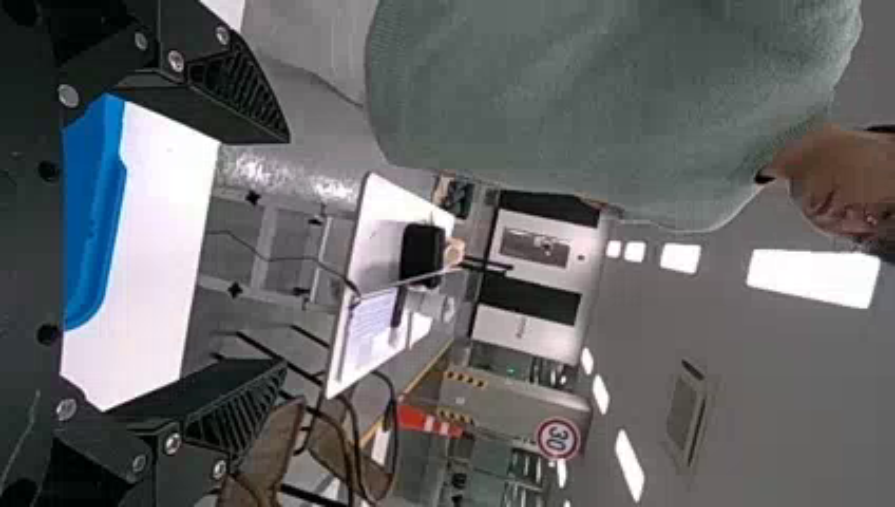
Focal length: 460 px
Would you mind estimating how wide the round red-rimmed sign at 558,429 is?
That'd be about 0.43 m.

closer to camera: the round red-rimmed sign at 558,429 or the blue bin at 93,174?
the blue bin

